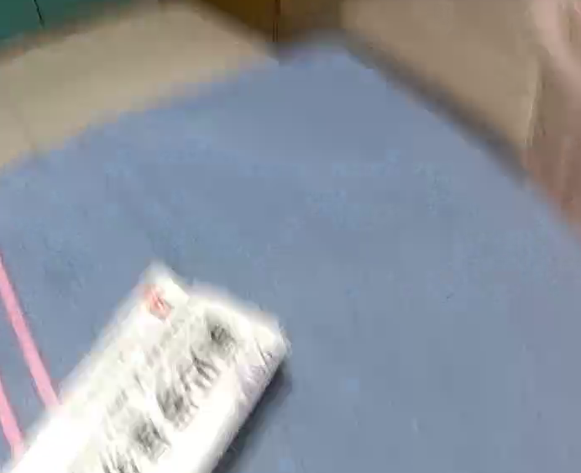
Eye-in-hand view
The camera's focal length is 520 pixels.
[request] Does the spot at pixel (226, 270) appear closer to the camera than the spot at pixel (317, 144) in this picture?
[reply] Yes.
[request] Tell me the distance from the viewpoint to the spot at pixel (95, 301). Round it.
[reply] 15 cm.
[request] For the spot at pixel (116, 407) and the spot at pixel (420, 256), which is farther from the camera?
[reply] The spot at pixel (420, 256).
